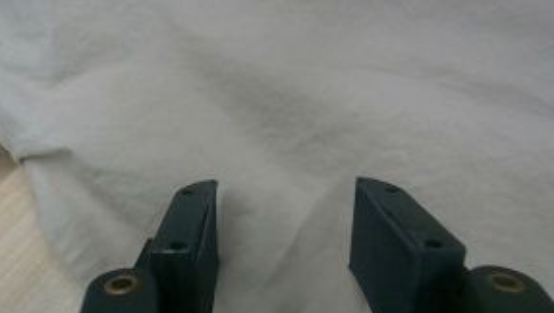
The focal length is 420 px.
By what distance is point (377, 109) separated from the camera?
11.3cm

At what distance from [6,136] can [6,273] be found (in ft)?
0.133

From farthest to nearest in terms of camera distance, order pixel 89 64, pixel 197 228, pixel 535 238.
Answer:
pixel 89 64 → pixel 535 238 → pixel 197 228

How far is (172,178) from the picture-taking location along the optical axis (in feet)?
0.344

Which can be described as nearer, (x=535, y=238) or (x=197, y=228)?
(x=197, y=228)

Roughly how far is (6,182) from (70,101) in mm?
36

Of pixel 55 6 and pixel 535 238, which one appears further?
pixel 55 6

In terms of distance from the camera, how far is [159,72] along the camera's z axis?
0.413 ft

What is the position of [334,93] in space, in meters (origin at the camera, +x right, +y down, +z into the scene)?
(0.016, -0.017, 0.117)

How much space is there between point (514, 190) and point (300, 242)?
0.205 feet

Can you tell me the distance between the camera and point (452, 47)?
13.0 centimetres

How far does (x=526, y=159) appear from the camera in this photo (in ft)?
0.392

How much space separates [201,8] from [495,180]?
0.098 m

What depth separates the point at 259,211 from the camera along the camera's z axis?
0.101 metres

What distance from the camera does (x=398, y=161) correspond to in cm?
10.5

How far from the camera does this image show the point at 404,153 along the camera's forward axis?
106mm

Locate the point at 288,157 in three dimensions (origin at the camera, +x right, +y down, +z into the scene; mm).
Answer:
(3, 0, 110)

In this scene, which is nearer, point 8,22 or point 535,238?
point 535,238

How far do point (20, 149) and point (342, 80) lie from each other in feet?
0.314

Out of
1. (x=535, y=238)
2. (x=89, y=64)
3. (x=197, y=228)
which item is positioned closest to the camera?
(x=197, y=228)

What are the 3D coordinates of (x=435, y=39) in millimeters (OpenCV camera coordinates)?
(48, -35, 133)

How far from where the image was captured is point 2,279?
4.39 inches
